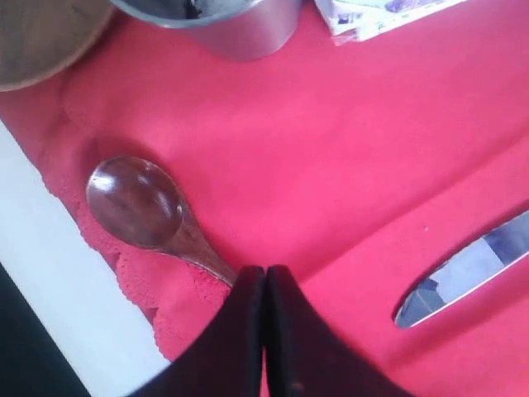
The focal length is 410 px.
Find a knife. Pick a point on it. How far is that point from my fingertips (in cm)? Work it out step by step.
Where the fingertips would meet: at (268, 297), depth: about 12.0 cm
Knife: at (504, 246), depth: about 18.2 cm
Forward = object depth - fingertip depth = 18.2 - 12.0 = 6.2 cm
Right of the fingertips: about 10.5 cm
Down from the fingertips: about -0.6 cm
Total distance = sqrt(forward^2 + right^2 + down^2) = sqrt(6.2^2 + 10.5^2 + (-0.6)^2) = 12.2 cm
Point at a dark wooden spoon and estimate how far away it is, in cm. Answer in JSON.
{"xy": [136, 202], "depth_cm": 20.1}
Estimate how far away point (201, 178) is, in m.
0.205
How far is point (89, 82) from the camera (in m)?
0.212
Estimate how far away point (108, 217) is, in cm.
20.4
